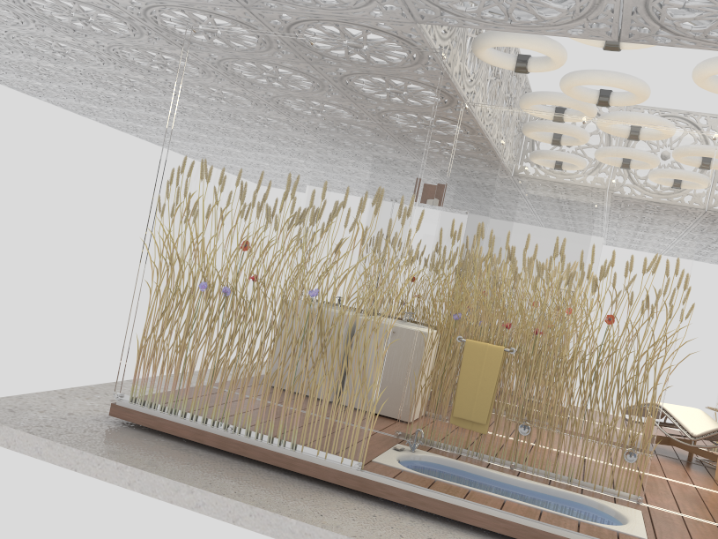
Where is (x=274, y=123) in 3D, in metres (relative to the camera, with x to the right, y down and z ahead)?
(-0.55, -0.94, 5.05)

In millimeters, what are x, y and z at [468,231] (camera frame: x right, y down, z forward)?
(818, -284, 5902)

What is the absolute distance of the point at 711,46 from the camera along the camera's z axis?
4.40 m

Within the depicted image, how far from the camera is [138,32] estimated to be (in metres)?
6.54

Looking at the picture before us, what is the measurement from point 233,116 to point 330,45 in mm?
786

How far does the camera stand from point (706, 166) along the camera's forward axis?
545 centimetres

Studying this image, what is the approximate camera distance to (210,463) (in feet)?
15.9

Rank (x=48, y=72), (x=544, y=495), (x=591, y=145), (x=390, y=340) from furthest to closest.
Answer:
1. (x=48, y=72)
2. (x=390, y=340)
3. (x=591, y=145)
4. (x=544, y=495)

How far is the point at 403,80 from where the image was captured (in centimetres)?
481

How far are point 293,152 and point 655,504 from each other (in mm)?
3514

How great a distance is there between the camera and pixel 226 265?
509 centimetres

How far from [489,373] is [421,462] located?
0.81 meters

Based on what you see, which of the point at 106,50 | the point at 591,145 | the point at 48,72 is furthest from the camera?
the point at 48,72

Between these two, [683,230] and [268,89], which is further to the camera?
[683,230]

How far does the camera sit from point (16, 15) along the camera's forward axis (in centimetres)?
680

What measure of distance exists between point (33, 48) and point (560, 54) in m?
5.50

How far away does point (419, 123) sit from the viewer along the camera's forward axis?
188 inches

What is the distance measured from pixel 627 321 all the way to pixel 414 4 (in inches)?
104

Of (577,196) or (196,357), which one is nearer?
(196,357)

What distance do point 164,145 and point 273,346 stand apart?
1571 millimetres

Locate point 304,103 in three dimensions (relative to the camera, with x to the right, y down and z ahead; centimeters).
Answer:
(-35, -106, 499)

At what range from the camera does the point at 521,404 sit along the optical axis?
5.72 m

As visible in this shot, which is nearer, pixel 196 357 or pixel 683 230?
pixel 196 357
